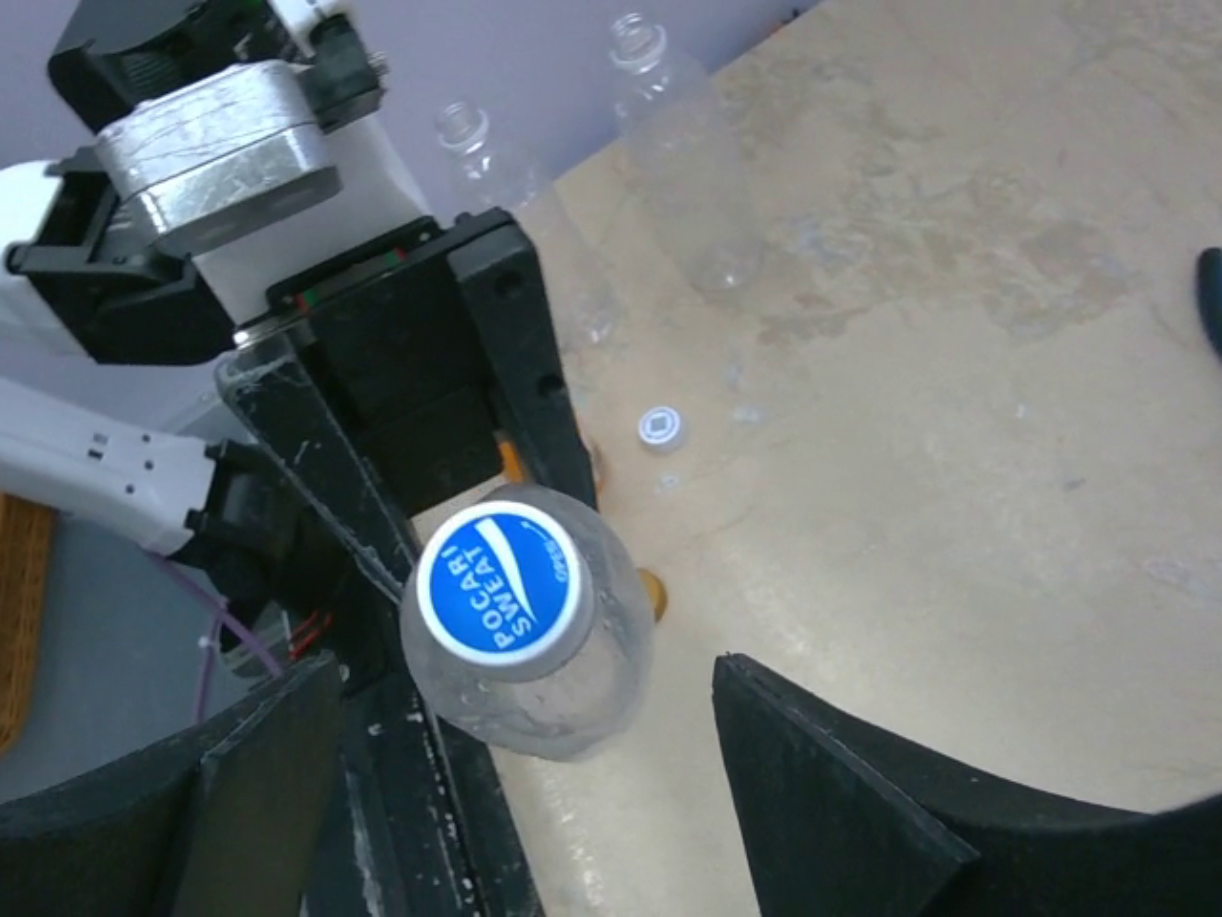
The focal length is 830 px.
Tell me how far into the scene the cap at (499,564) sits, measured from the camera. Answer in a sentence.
The cap at (499,564) has a depth from the camera of 14.6 centimeters.

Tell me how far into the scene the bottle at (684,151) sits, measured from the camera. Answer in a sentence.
The bottle at (684,151) has a depth from the camera of 50.9 centimeters.

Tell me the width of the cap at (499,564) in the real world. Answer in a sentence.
The breadth of the cap at (499,564) is about 2.9 centimeters.

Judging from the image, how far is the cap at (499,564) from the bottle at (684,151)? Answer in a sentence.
The vector from the cap at (499,564) to the bottle at (684,151) has a length of 43.1 centimeters.

